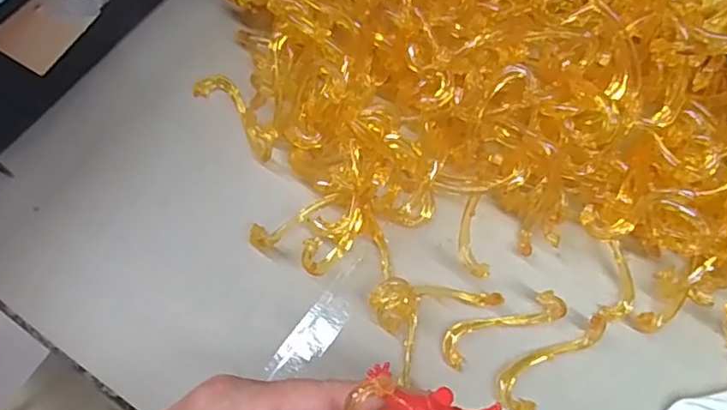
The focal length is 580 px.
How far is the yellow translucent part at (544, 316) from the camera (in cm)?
26.4
